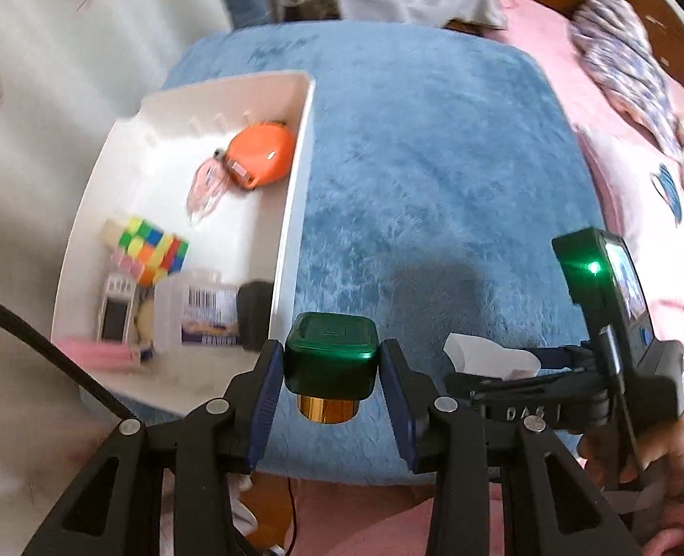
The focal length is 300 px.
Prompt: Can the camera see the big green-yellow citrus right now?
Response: nope

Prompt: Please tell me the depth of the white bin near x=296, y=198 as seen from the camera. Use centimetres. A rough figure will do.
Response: 23 centimetres

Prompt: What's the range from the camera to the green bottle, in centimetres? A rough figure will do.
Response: 11 centimetres

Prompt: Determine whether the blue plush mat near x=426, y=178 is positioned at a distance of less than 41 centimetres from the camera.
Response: yep

